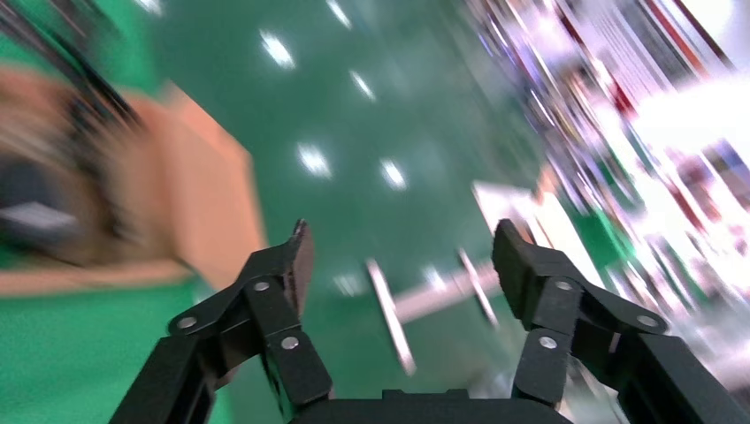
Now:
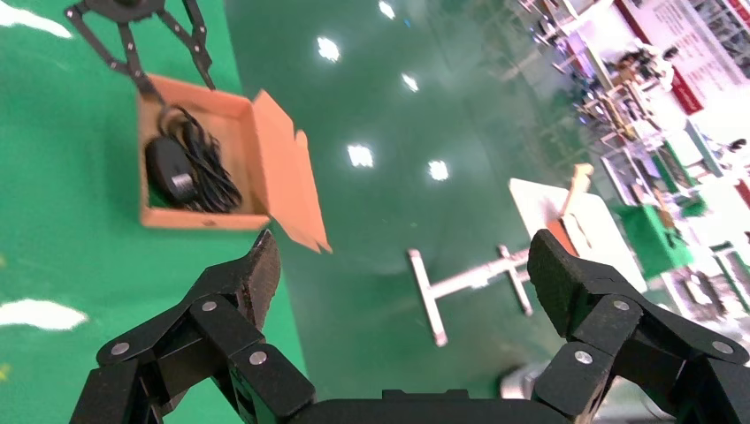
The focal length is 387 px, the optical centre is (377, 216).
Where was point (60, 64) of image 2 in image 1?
out of view
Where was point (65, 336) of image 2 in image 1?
out of view
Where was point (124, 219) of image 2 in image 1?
out of view
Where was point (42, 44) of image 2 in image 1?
out of view
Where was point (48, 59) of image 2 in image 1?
out of view
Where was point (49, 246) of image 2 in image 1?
out of view
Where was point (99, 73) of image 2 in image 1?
out of view
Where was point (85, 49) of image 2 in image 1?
out of view
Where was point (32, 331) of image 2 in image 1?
out of view
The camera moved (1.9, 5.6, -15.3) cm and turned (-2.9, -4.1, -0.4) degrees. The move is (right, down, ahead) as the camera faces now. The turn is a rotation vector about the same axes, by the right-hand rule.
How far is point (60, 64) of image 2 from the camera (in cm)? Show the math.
Same point in image 1: out of view, so can't triangulate
Depth: about 55.4 cm
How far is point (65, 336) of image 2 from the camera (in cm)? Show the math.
Same point in image 1: out of view, so can't triangulate
Depth: about 43.2 cm
